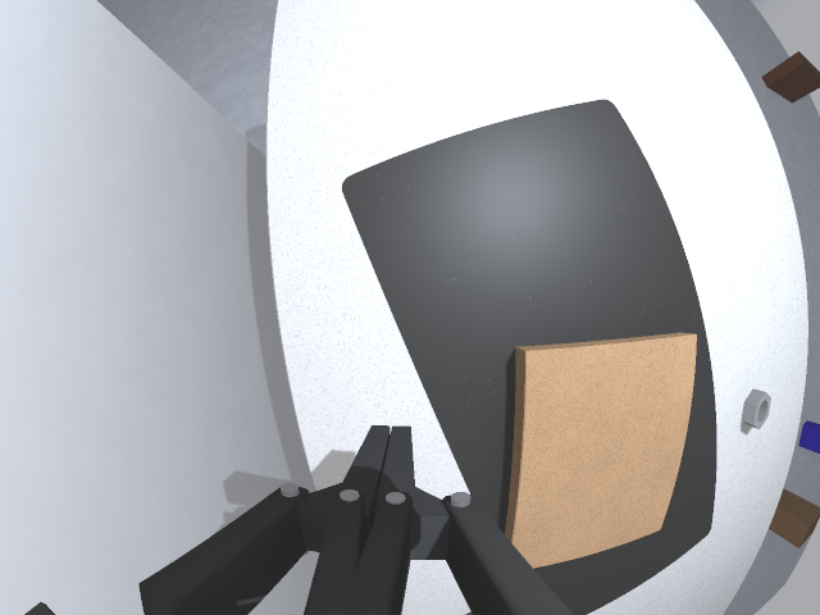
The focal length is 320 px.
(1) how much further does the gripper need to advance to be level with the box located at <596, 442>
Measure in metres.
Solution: approximately 0.072 metres
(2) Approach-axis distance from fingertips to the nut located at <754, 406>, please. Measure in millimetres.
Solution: approximately 76 millimetres
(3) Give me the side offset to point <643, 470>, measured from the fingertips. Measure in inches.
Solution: 7.7 inches right
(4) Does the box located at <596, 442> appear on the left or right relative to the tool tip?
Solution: right
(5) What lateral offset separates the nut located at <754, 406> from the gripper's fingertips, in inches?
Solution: 14.7 inches right
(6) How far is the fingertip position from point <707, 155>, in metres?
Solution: approximately 0.393 metres
